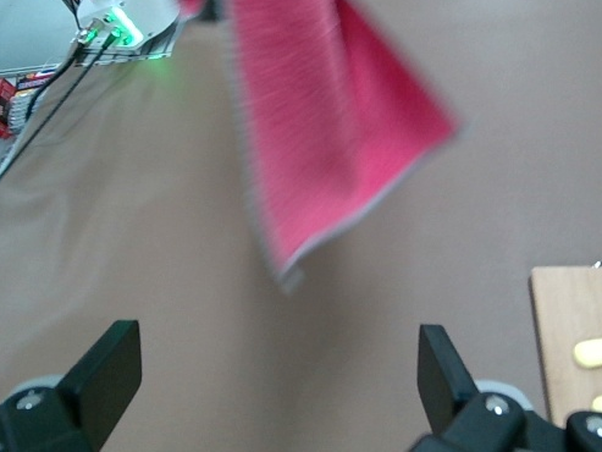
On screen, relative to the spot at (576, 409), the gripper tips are higher.
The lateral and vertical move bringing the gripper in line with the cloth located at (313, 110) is 1 cm to the right and 8 cm up.
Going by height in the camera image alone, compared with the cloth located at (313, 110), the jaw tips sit lower.
